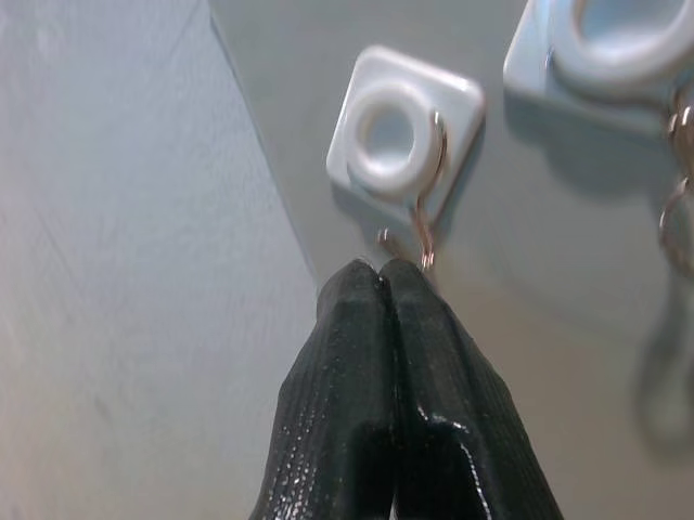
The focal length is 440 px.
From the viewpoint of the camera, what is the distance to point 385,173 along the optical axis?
12.1 cm

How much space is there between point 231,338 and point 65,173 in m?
0.150

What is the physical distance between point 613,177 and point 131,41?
0.201 metres

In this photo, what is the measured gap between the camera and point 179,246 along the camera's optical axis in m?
0.225

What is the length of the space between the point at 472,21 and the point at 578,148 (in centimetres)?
4.0

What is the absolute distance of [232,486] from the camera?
0.244 m

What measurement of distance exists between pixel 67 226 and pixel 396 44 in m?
0.252

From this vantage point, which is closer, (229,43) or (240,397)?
(229,43)

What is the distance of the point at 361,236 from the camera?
0.147 meters

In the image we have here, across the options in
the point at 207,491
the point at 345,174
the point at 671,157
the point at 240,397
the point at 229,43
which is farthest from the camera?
the point at 207,491

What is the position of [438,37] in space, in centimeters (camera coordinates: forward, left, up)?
(11.2, -2.4, 5.7)

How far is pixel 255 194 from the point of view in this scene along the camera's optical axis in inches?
7.13

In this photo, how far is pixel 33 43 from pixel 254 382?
217 mm

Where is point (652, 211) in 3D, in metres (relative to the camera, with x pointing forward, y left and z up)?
(0.095, -0.068, 0.010)

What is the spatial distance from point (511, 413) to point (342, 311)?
0.030 meters

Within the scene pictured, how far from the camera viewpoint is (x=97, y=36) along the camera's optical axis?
208 millimetres

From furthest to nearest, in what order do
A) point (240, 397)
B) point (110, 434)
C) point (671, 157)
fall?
point (110, 434) → point (240, 397) → point (671, 157)

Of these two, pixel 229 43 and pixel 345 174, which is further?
pixel 229 43

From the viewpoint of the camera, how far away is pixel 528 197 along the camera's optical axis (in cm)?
11.1

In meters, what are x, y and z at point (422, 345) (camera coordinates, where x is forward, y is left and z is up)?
(0.067, -0.012, -0.014)

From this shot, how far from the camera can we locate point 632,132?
0.093 meters

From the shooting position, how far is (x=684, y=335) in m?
0.098
